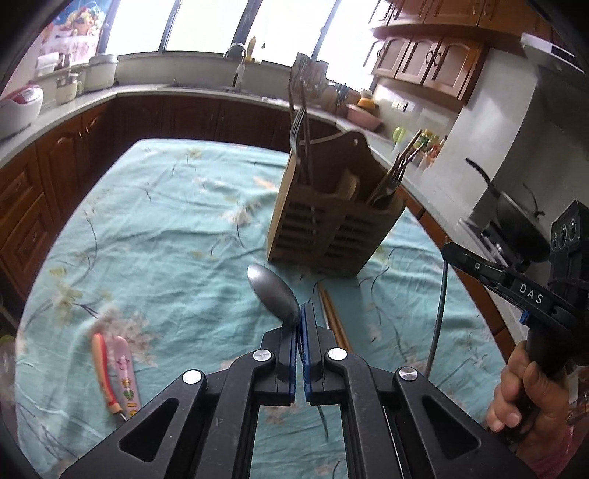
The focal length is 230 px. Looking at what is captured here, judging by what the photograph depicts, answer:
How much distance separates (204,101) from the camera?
0.987 metres

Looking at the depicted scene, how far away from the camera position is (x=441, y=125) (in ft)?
3.734

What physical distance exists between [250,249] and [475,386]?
1.334ft

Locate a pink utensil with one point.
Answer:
[125, 370]

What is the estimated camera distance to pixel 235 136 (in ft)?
3.750

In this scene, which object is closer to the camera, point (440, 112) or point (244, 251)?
point (244, 251)

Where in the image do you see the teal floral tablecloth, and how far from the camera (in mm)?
[154, 235], 283 mm

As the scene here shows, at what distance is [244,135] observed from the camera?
1.146 metres

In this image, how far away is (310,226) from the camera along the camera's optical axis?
28.2 cm

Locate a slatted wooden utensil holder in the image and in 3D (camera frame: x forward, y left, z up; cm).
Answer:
[331,224], at (27.8, -4.5, 3.6)

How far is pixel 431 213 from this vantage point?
2.232 ft

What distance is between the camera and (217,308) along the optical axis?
0.238 meters

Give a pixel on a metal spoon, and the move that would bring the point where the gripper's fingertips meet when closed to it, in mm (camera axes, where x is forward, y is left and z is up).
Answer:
(272, 291), offset (-32, 9, 19)

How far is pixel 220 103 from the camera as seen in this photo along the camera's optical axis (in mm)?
1012

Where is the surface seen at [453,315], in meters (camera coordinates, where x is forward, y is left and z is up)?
(0.348, -0.291, -0.112)

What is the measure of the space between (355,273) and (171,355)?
0.901ft

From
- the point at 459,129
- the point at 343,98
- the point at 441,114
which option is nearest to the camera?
the point at 459,129

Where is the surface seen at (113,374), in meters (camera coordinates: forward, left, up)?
(0.141, 0.161, -0.106)

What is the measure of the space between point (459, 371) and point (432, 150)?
4.540ft

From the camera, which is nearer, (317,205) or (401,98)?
(317,205)

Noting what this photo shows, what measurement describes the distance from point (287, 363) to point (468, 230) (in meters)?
0.848
